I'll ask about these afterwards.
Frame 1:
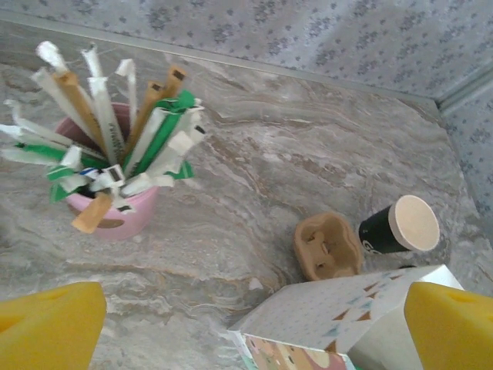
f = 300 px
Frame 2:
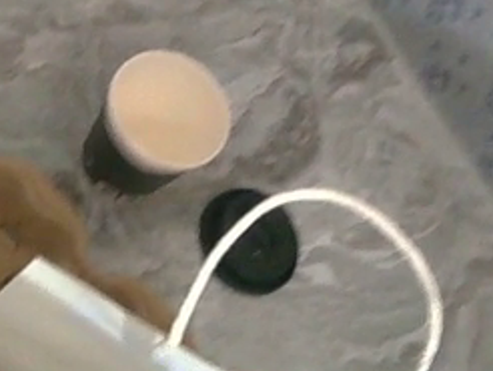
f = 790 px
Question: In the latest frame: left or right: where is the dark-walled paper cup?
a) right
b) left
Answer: b) left

